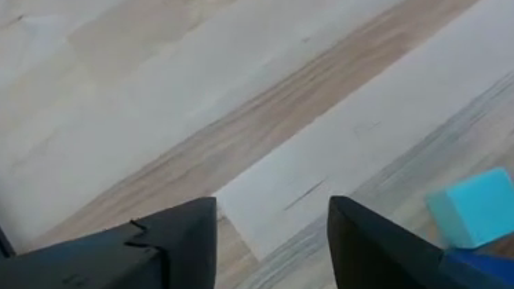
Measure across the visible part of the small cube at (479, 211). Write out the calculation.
Real size ≈ 3.0 cm
Opposite edges: (466, 179), (491, 240)
Size in the image = √((491 - 466)² + (240 - 179)²) = 66 px
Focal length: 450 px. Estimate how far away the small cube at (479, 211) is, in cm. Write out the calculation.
Distance from the camera = focal length × real size / size in the image = 450 × 3.0 / 66 = 20.5 cm
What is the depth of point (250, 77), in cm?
25.5
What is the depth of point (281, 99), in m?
0.25
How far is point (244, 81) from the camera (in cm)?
25.5
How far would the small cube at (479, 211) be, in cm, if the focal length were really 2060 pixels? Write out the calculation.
Distance from the camera = focal length × real size / size in the image = 2060 × 3.0 / 66 = 93.6 cm
